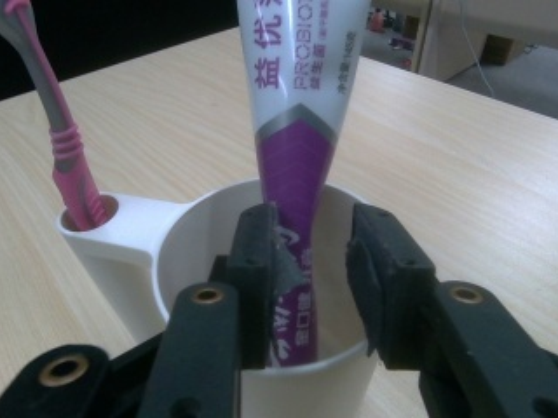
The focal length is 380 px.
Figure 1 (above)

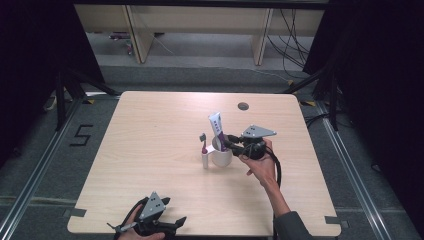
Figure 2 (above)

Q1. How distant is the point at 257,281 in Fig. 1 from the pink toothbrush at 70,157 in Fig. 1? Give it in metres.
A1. 0.081

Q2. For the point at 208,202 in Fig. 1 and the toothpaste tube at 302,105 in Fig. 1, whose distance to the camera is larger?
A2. point at 208,202 in Fig. 1

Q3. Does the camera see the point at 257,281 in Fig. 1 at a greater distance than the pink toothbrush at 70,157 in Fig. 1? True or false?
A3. False.

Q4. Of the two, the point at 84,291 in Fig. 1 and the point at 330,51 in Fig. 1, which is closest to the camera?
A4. point at 330,51 in Fig. 1

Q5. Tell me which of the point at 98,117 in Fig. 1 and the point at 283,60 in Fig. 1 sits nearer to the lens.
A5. point at 283,60 in Fig. 1

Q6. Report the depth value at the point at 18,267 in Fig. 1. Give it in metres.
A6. 0.244

